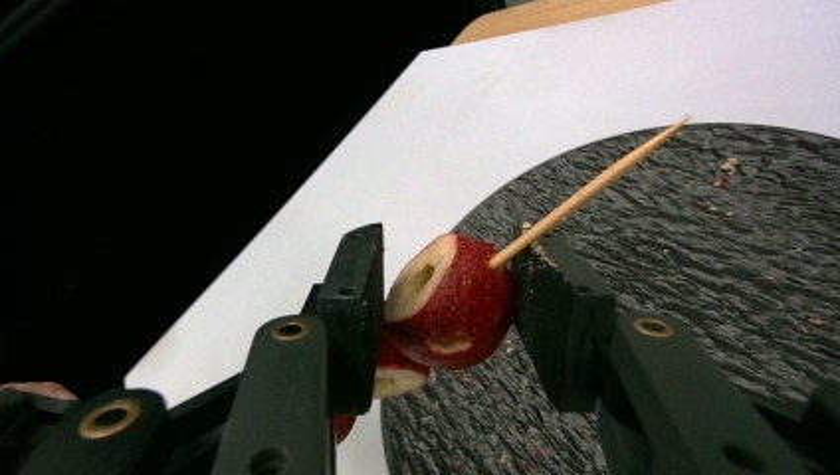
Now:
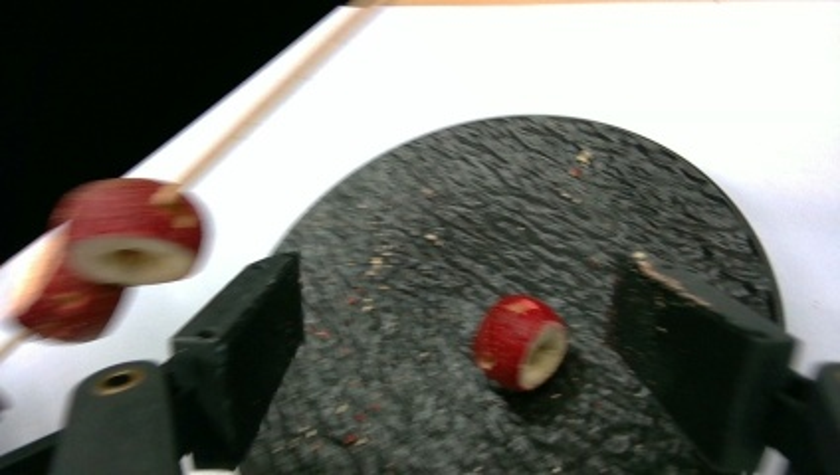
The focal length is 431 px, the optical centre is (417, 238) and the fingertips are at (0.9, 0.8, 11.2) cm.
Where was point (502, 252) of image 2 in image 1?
[649, 279]
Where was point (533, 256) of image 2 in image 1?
[687, 280]
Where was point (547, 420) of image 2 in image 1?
out of view
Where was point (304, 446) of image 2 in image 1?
out of view
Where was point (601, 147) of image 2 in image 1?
[747, 150]
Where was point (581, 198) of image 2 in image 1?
[734, 210]
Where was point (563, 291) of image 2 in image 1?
[735, 317]
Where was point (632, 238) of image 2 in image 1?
[816, 249]
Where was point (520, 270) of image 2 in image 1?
[675, 297]
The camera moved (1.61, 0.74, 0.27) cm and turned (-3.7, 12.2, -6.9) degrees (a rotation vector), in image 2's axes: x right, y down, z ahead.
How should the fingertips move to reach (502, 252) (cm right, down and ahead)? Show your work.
Match in image 1: (649, 279)
Lens distortion: small
Without the rotation = (649, 279) rotated by (3.7, -12.2, 6.9) degrees = (536, 269)
Shift in x = 536 - 502 = 34 px
Pixels from centre = 536 - 417 = 119 px
Depth = (focal length · move right - pixels from centre · move ahead) / shift = (431 · 1.61 - 119 · 0.27) / 34 = (693.91 - 32.13) / 34 = 661.78 / 34 = 19.5 cm
Right of the camera = (x - centre x) · depth / focal length = (502 - 417) · 19.5 / 431 = 3.8 cm
Down from the camera = (y - centre y) · depth / focal length = (252 - 238) · 19.5 / 431 = 0.6 cm
From the fingertips = (right, down, depth) - fingertips = (3.8, 0.6, 19.5) - (0.9, 0.8, 11.2) = (2.9, -0.2, 8.3) cm
Between the fingers? no
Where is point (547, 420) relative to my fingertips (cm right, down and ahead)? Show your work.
Match in image 1: out of view, so can't triangulate
Estimated depth ≈ 13.9 cm
Right of the camera = (x - centre x) · depth / focal length = (547 - 417) · 13.9 / 431 = 4.2 cm
Down from the camera = (y - centre y) · depth / focal length = (420 - 238) · 13.9 / 431 = 5.9 cm
From the fingertips = (right, down, depth) - fingertips = (4.2, 5.9, 13.9) - (0.9, 0.8, 11.2) = (3.3, 5.1, 2.7) cm
Between the fingers? no
